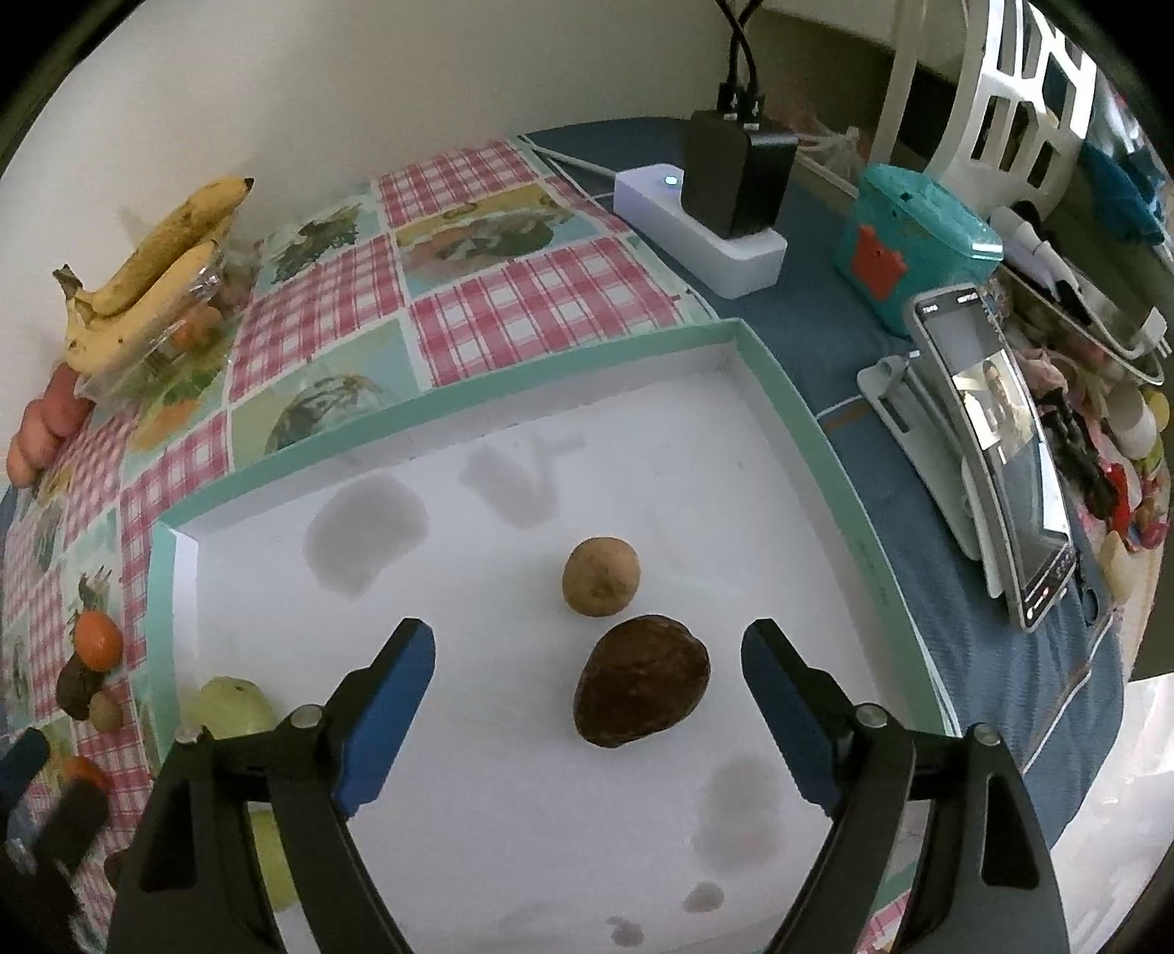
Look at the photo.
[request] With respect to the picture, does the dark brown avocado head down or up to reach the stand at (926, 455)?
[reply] Up
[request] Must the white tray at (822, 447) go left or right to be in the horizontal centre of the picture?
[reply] Left
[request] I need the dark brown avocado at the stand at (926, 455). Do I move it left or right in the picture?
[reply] Right
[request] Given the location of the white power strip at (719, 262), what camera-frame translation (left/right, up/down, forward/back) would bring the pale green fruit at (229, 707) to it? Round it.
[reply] Right 0.20 meters, up 0.20 meters and forward 0.09 meters
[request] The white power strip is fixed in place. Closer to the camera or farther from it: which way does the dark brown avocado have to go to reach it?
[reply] Farther
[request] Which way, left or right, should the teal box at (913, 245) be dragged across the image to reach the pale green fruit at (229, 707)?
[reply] Left
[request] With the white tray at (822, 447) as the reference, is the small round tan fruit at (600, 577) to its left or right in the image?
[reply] Left
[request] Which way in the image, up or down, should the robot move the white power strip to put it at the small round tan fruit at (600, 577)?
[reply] Down
